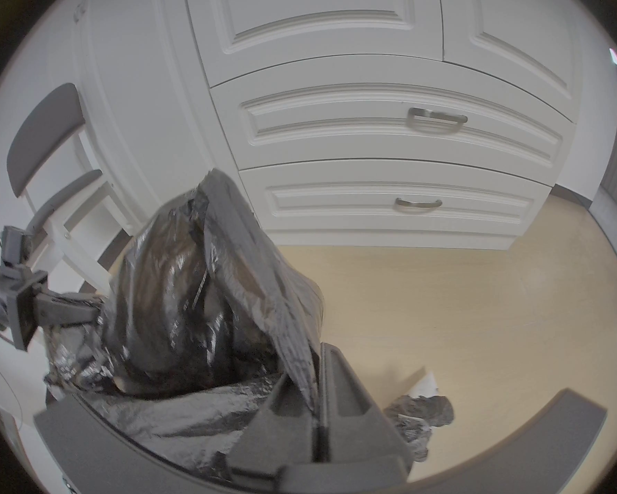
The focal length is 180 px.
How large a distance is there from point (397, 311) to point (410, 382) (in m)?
0.156

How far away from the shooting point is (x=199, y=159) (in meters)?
0.359

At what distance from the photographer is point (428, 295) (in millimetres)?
374

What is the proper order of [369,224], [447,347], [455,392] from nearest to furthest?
[455,392] < [447,347] < [369,224]

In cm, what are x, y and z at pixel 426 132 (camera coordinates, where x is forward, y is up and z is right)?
(24.7, 20.6, 20.7)

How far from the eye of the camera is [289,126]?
29.2cm

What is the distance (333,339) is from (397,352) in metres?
0.137

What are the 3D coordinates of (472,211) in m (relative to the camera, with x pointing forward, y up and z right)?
(0.335, 0.091, 0.401)

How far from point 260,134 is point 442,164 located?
0.360 m

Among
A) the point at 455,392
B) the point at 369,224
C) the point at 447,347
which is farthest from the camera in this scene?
the point at 369,224

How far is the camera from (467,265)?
0.401m

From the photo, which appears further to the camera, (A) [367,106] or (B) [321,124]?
(B) [321,124]

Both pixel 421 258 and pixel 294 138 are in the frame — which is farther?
pixel 421 258

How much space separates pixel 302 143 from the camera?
312 millimetres

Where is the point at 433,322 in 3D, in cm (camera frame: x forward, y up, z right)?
(32.8, -16.8, 28.1)

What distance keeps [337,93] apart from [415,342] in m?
0.492

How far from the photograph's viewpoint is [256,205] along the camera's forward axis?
0.444m

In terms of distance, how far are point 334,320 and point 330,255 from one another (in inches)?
7.55

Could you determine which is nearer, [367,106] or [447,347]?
[367,106]

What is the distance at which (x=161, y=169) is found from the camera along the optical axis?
0.387 meters

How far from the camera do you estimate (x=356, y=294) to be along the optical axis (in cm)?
41.3

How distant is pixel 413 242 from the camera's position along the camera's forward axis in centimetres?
45.8

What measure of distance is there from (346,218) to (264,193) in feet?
0.672
